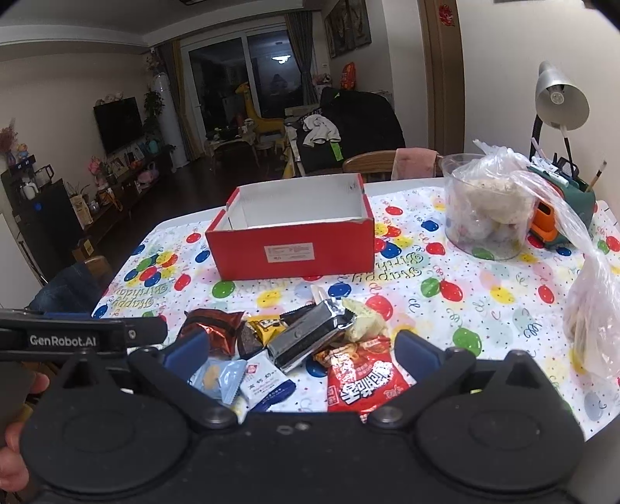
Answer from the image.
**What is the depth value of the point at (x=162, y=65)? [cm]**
358.0

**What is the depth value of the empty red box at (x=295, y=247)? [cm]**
47.1

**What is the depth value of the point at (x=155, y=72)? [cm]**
359.5

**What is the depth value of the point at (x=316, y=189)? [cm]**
62.6

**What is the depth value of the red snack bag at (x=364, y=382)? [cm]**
29.9

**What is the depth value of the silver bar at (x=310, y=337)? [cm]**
34.8

